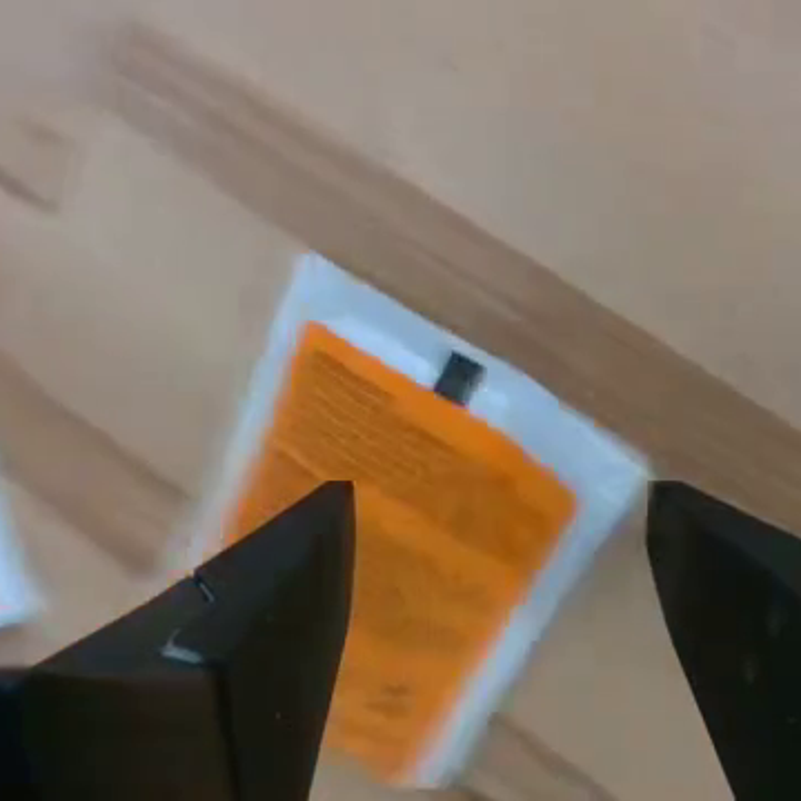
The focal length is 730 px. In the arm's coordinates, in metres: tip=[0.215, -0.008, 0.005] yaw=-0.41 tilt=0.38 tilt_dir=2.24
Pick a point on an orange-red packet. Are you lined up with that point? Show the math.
Orange-red packet: pixel (492, 481)
Going straight down, the gripper lands at: (539, 491)
Offset right in the image: about -0.008 m
Offset up in the image: about 0.001 m
Image right, in the arm's axes = (cos(yaw), sin(yaw)) = (cos(-0.41), sin(-0.41)) = (0.917, -0.399)
Image up, in the arm's axes = (-sin(yaw), cos(yaw)) = (0.399, 0.917)
Move = offset right * image right + offset up * image up = -0.008 * (0.917, -0.399) + 0.001 * (0.399, 0.917) = (-0.007, 0.004) m
New position = tip + move = (0.215, -0.008) + (-0.007, 0.004) = (0.208, -0.004) m
Length of the move = sqrt((-0.007)^2 + 0.004^2) = 0.008 m
Lined up (within 0.02 m)? 0.008 < 0.02, so yes
